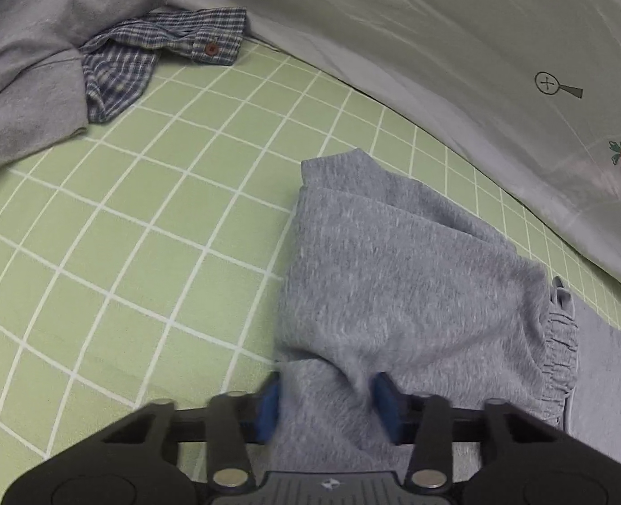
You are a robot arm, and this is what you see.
Between the spot at pixel (525, 356) and the spot at pixel (309, 109), which is nearer the lens?
Answer: The spot at pixel (525, 356) is in front.
Taking 6.2 cm as the threshold, is the spot at pixel (466, 401) beyond it from the camera?
Answer: yes
Work out how far the spot at pixel (112, 222) is from the camera's viewpoint.
Answer: Roughly 17.6 cm from the viewpoint.
